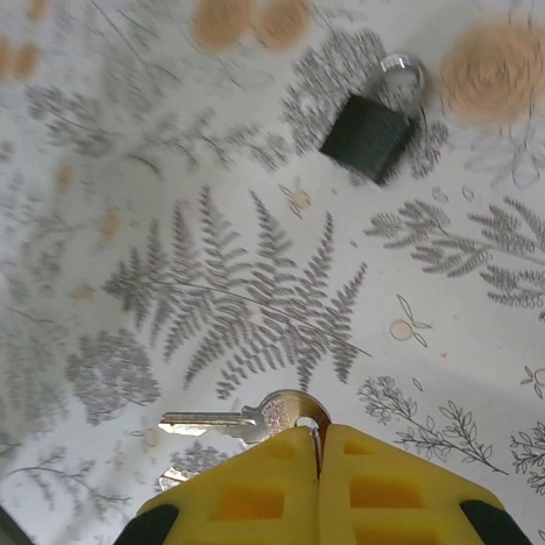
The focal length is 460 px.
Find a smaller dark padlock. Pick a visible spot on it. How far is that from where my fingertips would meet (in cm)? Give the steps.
Where the fingertips would meet: pixel (317, 452), depth ~ 9.3 cm
Smaller dark padlock: pixel (367, 140), depth ~ 18.1 cm
Ahead = object depth - fingertip depth = 18.1 - 9.3 = 8.8 cm
Right of the fingertips ~ 2.1 cm
Down from the fingertips ~ -9.1 cm
Straight-line distance = sqrt(ahead**2 + right**2 + down**2) = sqrt(8.8**2 + 2.1**2 + (-9.1)**2) = 12.8 cm
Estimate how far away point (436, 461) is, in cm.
16.8
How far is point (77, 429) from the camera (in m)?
0.260
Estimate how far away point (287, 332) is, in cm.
20.2
